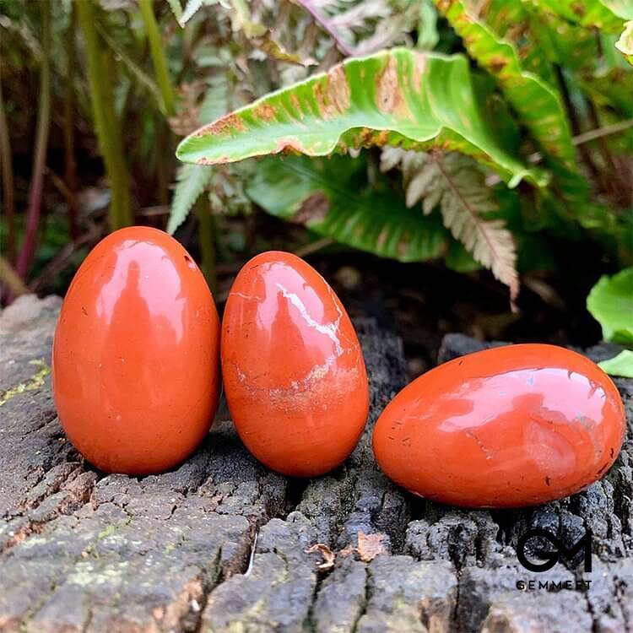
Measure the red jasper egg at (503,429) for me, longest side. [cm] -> about 4.9 cm
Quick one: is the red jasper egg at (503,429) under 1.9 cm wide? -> no
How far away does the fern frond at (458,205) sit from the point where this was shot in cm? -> about 28.4 cm
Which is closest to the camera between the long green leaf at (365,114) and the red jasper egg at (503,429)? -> the red jasper egg
